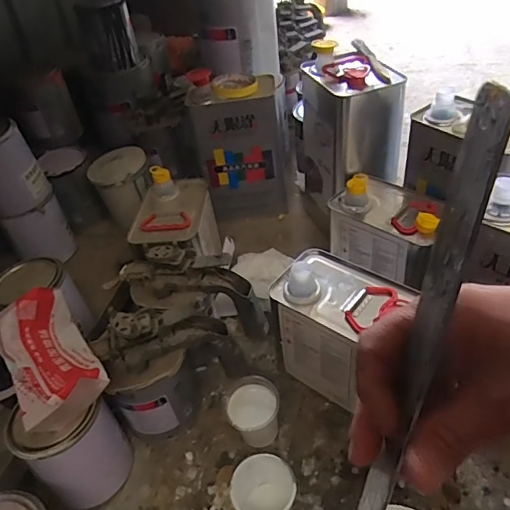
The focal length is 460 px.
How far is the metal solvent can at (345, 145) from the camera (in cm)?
79.3
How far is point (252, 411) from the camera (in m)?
0.566
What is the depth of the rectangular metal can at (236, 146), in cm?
90.6
